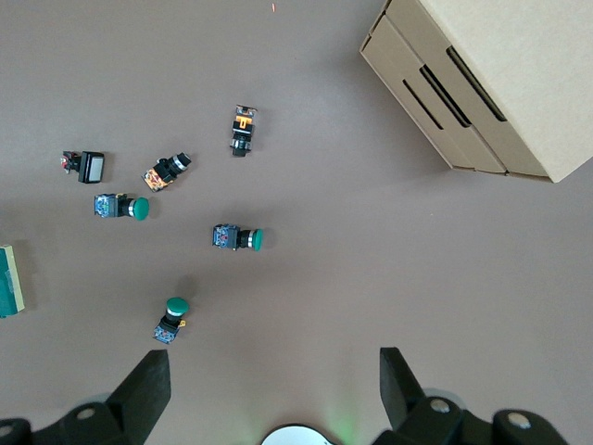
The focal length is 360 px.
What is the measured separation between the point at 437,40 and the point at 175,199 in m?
0.454

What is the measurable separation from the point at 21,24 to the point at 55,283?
0.425m

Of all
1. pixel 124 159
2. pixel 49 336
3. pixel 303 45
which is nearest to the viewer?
pixel 303 45

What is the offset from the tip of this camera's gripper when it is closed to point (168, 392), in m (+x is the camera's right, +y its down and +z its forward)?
(-0.043, 0.010, -0.018)

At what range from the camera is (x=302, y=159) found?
1.930ft

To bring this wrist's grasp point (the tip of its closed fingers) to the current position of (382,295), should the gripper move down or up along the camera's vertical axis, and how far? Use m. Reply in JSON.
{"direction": "down", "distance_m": 0.066}

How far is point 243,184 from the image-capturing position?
598mm

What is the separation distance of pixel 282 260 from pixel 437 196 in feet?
0.931

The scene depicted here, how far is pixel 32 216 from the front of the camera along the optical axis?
61.5 cm

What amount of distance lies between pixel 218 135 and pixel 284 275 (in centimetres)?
26.2

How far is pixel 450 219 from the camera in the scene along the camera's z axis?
603 millimetres

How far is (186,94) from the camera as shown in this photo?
1.869ft

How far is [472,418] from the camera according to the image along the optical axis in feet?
0.349

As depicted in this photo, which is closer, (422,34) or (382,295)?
(422,34)

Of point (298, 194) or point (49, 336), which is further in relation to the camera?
point (49, 336)

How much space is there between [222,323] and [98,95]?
435 mm

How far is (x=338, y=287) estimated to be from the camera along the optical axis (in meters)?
0.633

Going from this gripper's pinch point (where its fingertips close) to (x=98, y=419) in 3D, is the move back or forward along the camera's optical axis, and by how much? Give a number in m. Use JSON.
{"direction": "back", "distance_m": 0.063}

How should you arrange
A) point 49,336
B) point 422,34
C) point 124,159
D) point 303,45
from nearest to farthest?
point 422,34, point 303,45, point 124,159, point 49,336

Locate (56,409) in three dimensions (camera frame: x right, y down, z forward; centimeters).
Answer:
(-47.5, 36.3, 69.6)

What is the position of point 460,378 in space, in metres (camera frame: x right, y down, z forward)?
(0.301, 0.289, 0.664)

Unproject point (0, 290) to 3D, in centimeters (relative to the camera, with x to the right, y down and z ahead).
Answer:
(-50.9, 11.4, 60.6)

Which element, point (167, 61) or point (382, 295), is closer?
point (167, 61)

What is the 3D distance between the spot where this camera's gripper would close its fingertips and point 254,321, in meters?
0.504

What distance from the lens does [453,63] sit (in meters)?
0.341

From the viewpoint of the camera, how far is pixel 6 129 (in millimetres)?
585

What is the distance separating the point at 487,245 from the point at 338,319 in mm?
288
